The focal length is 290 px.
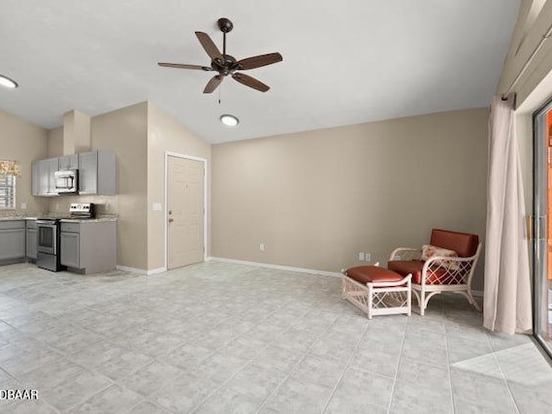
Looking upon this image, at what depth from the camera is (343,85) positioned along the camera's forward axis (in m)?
3.83

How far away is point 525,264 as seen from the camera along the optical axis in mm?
2710

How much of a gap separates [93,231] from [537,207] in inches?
235

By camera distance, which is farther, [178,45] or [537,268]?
[178,45]

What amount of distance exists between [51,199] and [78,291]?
12.3 ft

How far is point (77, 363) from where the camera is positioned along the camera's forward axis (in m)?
2.13

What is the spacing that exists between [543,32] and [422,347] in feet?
8.35

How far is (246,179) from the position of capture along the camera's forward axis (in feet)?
18.9

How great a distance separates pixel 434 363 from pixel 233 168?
184 inches

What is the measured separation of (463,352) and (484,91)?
3.07 meters

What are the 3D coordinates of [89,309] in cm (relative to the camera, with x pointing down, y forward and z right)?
(118, 323, -215)

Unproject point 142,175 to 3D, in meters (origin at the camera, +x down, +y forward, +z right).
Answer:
(-0.56, 4.89, -2.32)

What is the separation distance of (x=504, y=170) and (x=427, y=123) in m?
1.68

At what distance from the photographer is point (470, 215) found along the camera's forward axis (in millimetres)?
4024

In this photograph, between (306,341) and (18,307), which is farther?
(18,307)

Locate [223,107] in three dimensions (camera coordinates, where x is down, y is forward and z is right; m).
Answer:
(-1.66, 4.74, -0.87)

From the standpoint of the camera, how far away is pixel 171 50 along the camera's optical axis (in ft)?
11.5

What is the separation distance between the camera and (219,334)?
8.84 feet

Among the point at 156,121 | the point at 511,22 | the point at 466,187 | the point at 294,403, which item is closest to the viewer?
the point at 294,403

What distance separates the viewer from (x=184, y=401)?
1755 mm

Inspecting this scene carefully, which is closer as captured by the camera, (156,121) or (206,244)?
(156,121)

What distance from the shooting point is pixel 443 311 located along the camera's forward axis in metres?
3.37

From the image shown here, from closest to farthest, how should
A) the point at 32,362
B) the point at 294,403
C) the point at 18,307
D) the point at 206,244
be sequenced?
the point at 294,403
the point at 32,362
the point at 18,307
the point at 206,244
